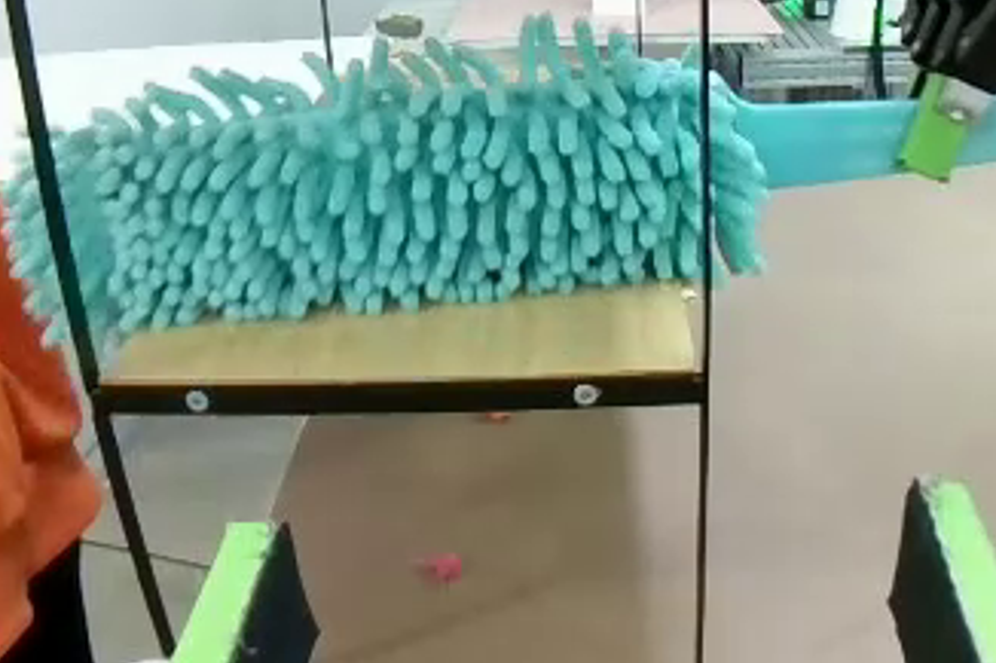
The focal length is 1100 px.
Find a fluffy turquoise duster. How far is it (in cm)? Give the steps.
Position in the image: (444, 178)
Edge pixels: (397, 55), (424, 304)
Size in the image = sqrt((424 - 397)^2 + (304 - 55)^2) = 250 px
Actual size: about 8.5 cm
Depth = focal length * actual size / size in the image = 1100 * 8.5 / 250 = 37.4 cm
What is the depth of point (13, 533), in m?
0.54
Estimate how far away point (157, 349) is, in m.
0.37
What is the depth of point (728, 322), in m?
0.71
